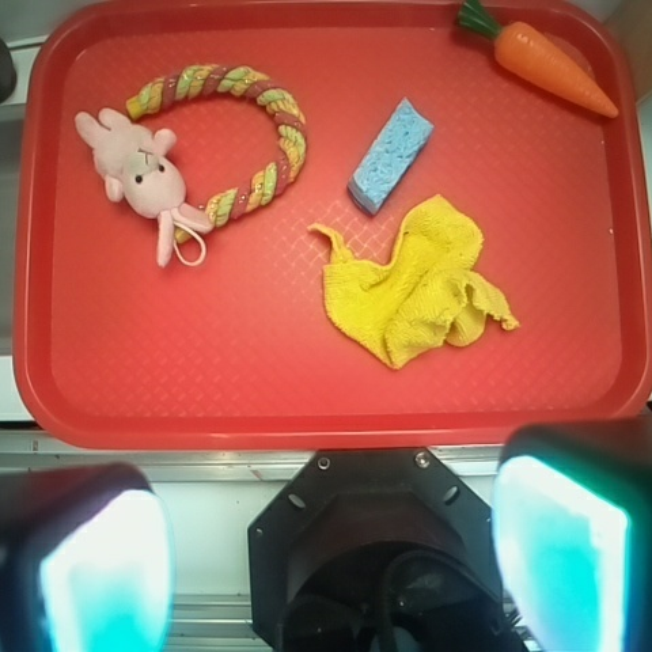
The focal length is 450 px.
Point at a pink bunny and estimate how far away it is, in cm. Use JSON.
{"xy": [143, 175], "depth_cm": 24.5}
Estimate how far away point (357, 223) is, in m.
0.286
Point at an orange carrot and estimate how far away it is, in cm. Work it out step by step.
Position in the image: (542, 57)
Edges: (528, 80), (550, 41)
Apparent span = sqrt((550 - 528)**2 + (80 - 41)**2) = 45 px
True span ~ 2.9 cm
Distance = focal length * true span / apparent span = 450 * 2.9 / 45 = 29.0 cm
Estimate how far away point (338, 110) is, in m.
0.292
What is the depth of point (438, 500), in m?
0.261
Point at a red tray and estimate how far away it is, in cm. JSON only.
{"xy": [333, 394], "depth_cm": 27.9}
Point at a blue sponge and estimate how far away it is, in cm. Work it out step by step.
Position in the image: (393, 152)
Edges: (357, 204), (419, 114)
Apparent span = sqrt((419 - 357)**2 + (204 - 114)**2) = 109 px
True span ~ 6.8 cm
Distance = focal length * true span / apparent span = 450 * 6.8 / 109 = 28.1 cm
